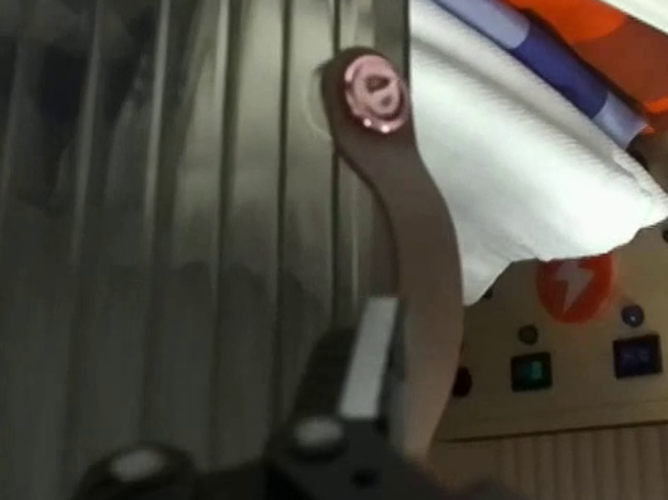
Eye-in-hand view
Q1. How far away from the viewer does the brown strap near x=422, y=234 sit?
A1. Approximately 183 mm.

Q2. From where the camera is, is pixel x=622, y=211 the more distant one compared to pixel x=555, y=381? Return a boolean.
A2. False

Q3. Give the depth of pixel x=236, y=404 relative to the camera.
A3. Pixel x=236, y=404 sits about 171 mm away.

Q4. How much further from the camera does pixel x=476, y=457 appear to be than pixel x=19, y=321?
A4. Pixel x=476, y=457 sits 277 mm further back.

